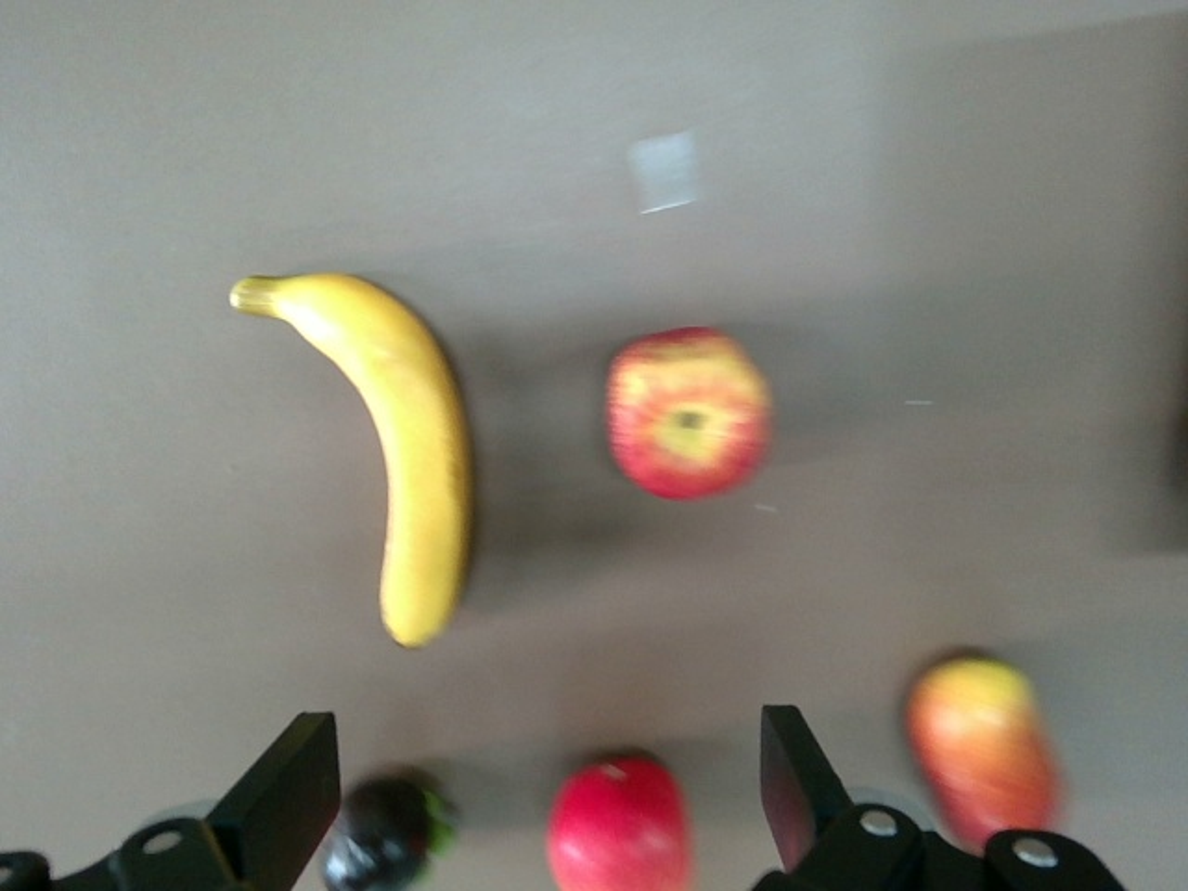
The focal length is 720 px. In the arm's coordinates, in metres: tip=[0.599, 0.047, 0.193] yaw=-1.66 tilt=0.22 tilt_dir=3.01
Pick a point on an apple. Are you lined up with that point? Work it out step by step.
Apple: at (687, 390)
Spot straight below the gripper: (581, 454)
Gap right in the picture ≈ 0.044 m
Gap up in the picture ≈ 0.045 m
Picture right, in the arm's axes = (cos(yaw), sin(yaw)) = (cos(-1.66), sin(-1.66)) = (-0.089, -0.996)
Picture up, in the arm's axes = (-sin(yaw), cos(yaw)) = (0.996, -0.089)
Move = gap right × picture right + gap up × picture up = 0.044 × (-0.089, -0.996) + 0.045 × (0.996, -0.089) = (0.041, -0.048) m
Target = tip + move = (0.599, 0.047) + (0.041, -0.048) = (0.640, -0.001) m
Distance to move = √(0.041² + (-0.048)²) = 0.063 m
Lined up (within 0.02 m)? 0.063 ≥ 0.02, so no
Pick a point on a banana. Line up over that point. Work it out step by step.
Banana: at (385, 351)
Spot straight below the gripper: (581, 454)
Gap right in the picture ≈ -0.083 m
Gap up in the picture ≈ 0.057 m
Picture right, in the arm's axes = (cos(yaw), sin(yaw)) = (cos(-1.66), sin(-1.66)) = (-0.089, -0.996)
Picture up, in the arm's axes = (-sin(yaw), cos(yaw)) = (0.996, -0.089)
Move = gap right × picture right + gap up × picture up = -0.083 × (-0.089, -0.996) + 0.057 × (0.996, -0.089) = (0.064, 0.078) m
Target = tip + move = (0.599, 0.047) + (0.064, 0.078) = (0.663, 0.125) m
Distance to move = √(0.064² + 0.078²) = 0.101 m
Lined up already (within 0.02 m)? 0.101 ≥ 0.02, so no
